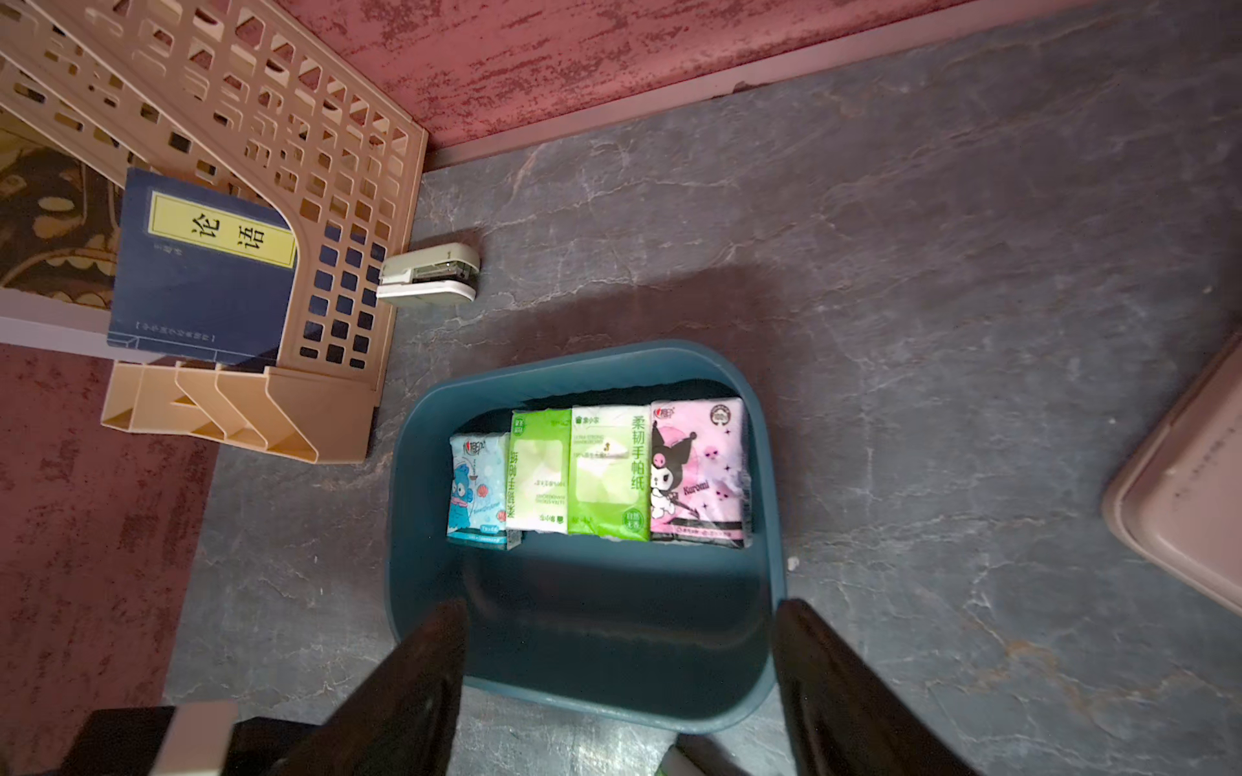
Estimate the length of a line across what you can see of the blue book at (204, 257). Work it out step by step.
Physical size ~ 12.8 cm
Edges: (188, 357), (216, 192)
Size in pixels = sqrt((216 - 188)**2 + (357 - 192)**2) = 167 px
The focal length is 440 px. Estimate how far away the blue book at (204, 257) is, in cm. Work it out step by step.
Depth = focal length * physical size / size in pixels = 440 * 12.8 / 167 = 33.7 cm
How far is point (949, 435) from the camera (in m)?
0.21
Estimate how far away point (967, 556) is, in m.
0.20
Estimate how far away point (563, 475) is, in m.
0.27
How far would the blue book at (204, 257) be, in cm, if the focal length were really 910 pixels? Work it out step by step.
Depth = focal length * physical size / size in pixels = 910 * 12.8 / 167 = 69.7 cm
